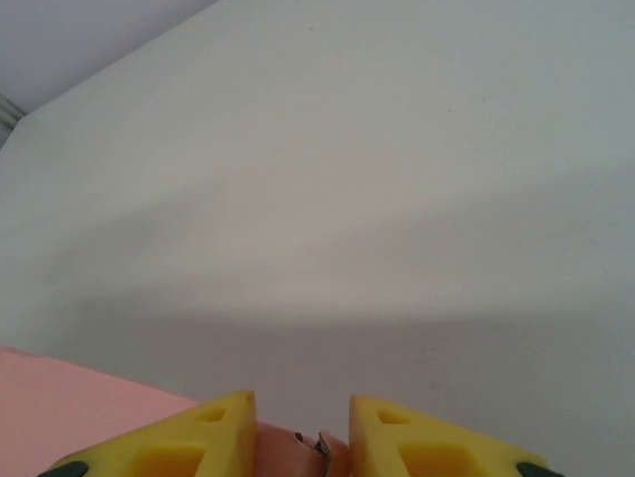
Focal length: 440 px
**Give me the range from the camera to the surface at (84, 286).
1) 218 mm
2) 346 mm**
2)

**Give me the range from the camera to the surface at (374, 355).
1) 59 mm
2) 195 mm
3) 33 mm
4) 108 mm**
2)

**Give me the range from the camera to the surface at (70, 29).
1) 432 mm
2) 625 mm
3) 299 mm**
2)

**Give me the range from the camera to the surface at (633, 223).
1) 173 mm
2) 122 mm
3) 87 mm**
1)

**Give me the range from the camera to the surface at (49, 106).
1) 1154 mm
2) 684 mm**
2)

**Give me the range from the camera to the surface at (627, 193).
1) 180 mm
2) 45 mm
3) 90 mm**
1)

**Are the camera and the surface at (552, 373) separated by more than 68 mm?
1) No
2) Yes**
2)

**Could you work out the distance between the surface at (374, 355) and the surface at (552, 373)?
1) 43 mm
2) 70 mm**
2)

